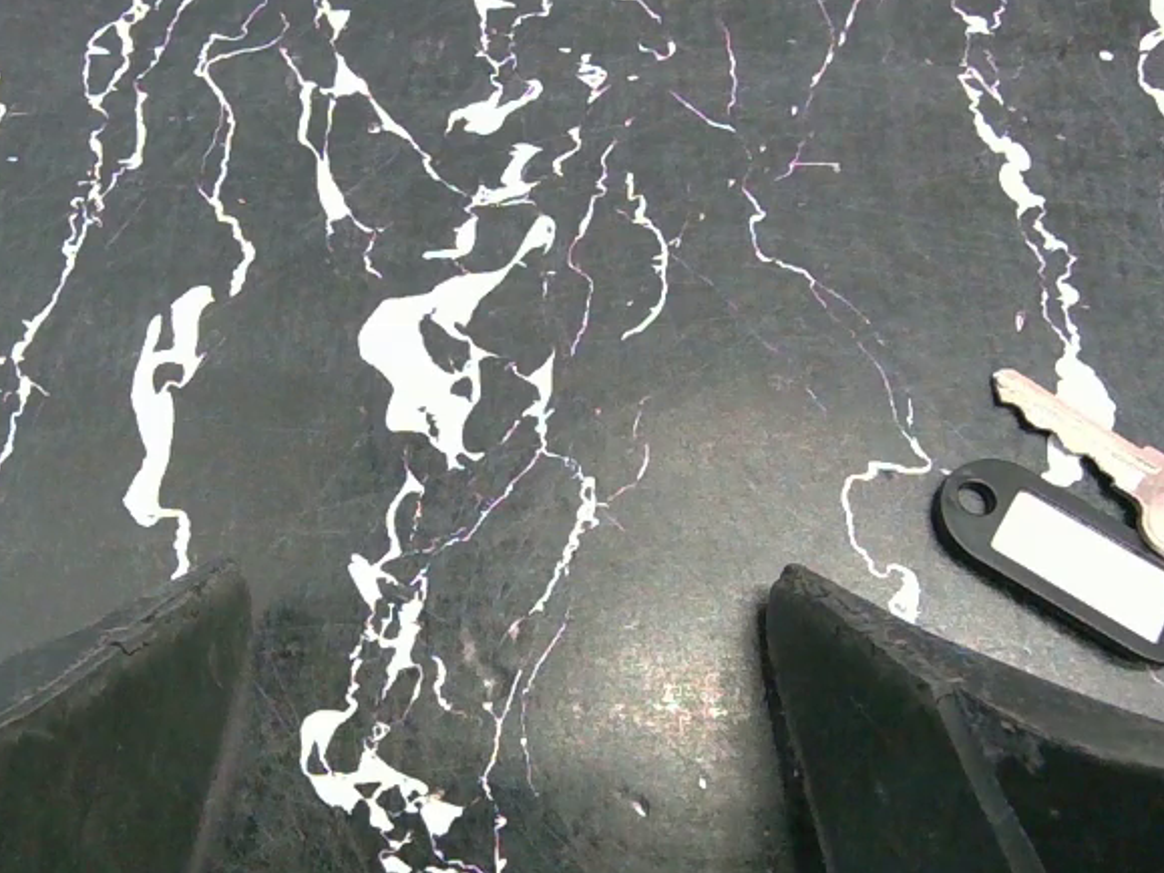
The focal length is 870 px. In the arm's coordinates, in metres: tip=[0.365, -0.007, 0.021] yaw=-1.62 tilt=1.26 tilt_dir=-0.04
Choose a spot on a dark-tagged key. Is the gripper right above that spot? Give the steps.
Dark-tagged key: pixel (1018, 526)
Going straight down, the gripper lands at: (509, 593)
Error right in the picture ~ 0.091 m
Error up in the picture ~ 0.010 m
Picture right, in the arm's axes = (cos(yaw), sin(yaw)) = (cos(-1.62), sin(-1.62)) = (-0.049, -0.999)
Picture up, in the arm's axes = (-sin(yaw), cos(yaw)) = (0.999, -0.049)
Move = error right * picture right + error up * picture up = 0.091 * (-0.049, -0.999) + 0.010 * (0.999, -0.049) = (0.006, -0.091) m
Target = tip + move = (0.365, -0.007) + (0.006, -0.091) = (0.371, -0.098) m
Distance to move = sqrt(0.006**2 + (-0.091)**2) = 0.091 m
Lined up (within 0.02 m)? 0.091 >= 0.02, so no
